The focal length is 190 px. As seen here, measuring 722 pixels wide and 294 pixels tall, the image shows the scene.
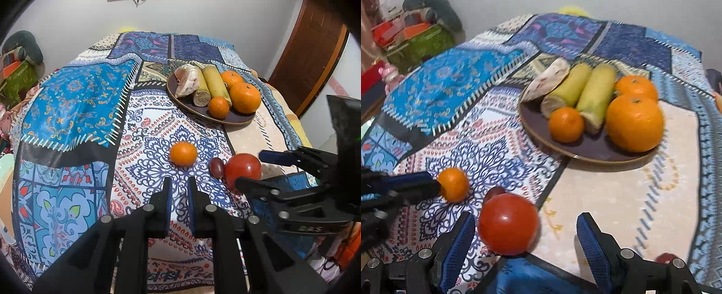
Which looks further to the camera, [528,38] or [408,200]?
[528,38]

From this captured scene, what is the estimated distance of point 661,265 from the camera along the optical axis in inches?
2.47

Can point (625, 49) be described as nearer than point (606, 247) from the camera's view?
No

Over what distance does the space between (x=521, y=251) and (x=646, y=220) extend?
120 millimetres

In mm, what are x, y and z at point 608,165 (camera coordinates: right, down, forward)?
(71, 18, 191)

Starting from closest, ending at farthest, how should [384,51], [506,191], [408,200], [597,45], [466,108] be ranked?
[408,200]
[506,191]
[466,108]
[597,45]
[384,51]

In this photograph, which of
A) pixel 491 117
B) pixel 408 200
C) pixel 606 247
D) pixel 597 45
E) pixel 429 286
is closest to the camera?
pixel 429 286

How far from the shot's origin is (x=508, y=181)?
7.17 inches

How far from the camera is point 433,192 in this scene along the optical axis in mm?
138

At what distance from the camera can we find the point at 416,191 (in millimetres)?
122

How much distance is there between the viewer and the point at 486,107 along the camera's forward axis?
0.266 meters

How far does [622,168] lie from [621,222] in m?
0.059

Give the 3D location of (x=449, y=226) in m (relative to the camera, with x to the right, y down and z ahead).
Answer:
(-0.085, 0.072, 0.148)

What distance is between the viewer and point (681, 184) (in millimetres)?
173

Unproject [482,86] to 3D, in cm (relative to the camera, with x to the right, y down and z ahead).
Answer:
(-9.7, -10.3, 29.6)

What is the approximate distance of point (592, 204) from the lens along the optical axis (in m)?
0.164

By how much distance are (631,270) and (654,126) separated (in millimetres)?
142

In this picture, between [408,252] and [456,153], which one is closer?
[408,252]

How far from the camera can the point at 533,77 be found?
305mm

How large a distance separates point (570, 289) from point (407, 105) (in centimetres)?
37.2

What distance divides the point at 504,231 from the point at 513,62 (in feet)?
1.027

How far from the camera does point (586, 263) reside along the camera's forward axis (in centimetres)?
12.7

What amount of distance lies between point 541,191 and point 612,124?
0.324 ft
